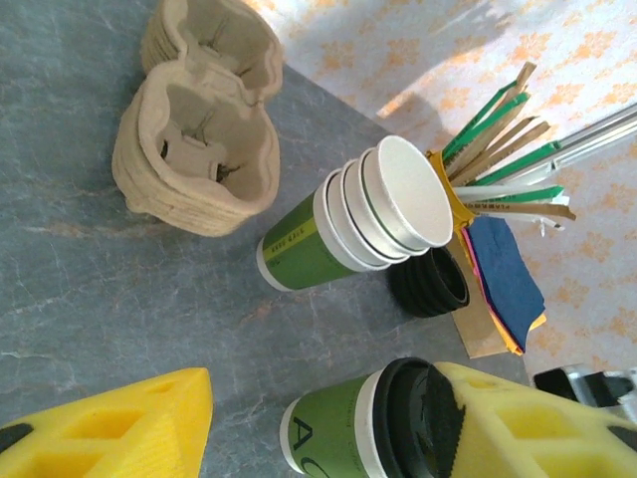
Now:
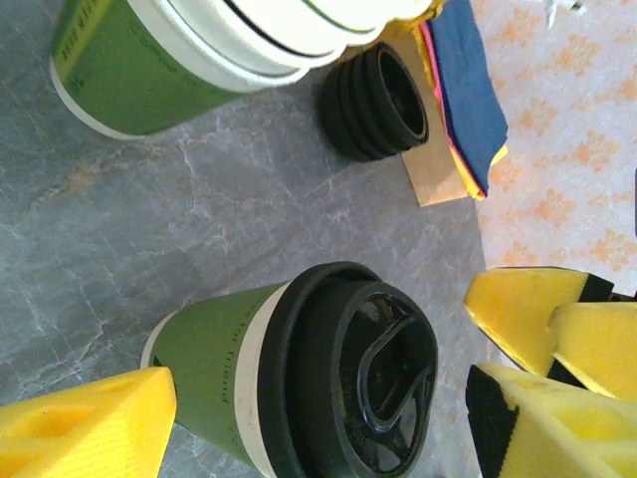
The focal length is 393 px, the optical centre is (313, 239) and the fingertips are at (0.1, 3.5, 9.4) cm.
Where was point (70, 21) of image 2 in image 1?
[282, 237]
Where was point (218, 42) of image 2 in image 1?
[354, 251]
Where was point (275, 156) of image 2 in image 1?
[361, 308]
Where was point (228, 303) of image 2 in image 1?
[339, 387]
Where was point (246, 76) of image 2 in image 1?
[363, 264]
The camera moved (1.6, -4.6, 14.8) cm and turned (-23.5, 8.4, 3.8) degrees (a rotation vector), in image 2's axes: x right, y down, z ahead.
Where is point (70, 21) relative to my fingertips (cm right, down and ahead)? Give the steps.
In image 1: (282, 237)
Lens distortion: small
With the camera's turn undone = (282, 237) rotated by (23.5, -8.4, -3.8) degrees = (210, 68)
Shift in x = 210 − 70 = 140 px
Pixels from centre = 210 − 313 = -103 px
Depth = (focal length × move right − pixels from centre × move ahead) / shift = (393 × 1.6 − (-103) × 14.8) / 140 = (628.8 − (-1524.4)) / 140 = 2153.2 / 140 = 15.4 cm
Right of the camera ≈ -9.7 cm
Down from the camera ≈ -8.7 cm
From the fingertips = (right, down, depth) − fingertips = (-9.7, -8.7, 15.4) − (0.1, 3.5, 9.4) = (-9.8, -12.2, 6.0) cm
Would the fingertips close on that exact spot? no
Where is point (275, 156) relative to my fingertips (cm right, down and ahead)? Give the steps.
In image 1: (361, 308)
Lens distortion: small
With the camera's turn undone = (361, 308) rotated by (23.5, -8.4, -3.8) degrees = (302, 143)
Shift in x = 302 − 275 = 27 px
Pixels from centre = 302 − 313 = -11 px
Depth = (focal length × move right − pixels from centre × move ahead) / shift = (393 × 1.6 − (-11) × 14.8) / 27 = (628.8 − (-162.8)) / 27 = 791.6 / 27 = 29.3 cm
Right of the camera = (x − centre x) × depth / focal length = (275 − 313) × 29.3 / 393 = -2.8 cm
Down from the camera = (y − centre y) × depth / focal length = (156 − 239) × 29.3 / 393 = -6.2 cm
From the fingertips = (right, down, depth) − fingertips = (-2.8, -6.2, 29.3) − (0.1, 3.5, 9.4) = (-2.9, -9.7, 19.9) cm
Would the fingertips close on that exact spot? no
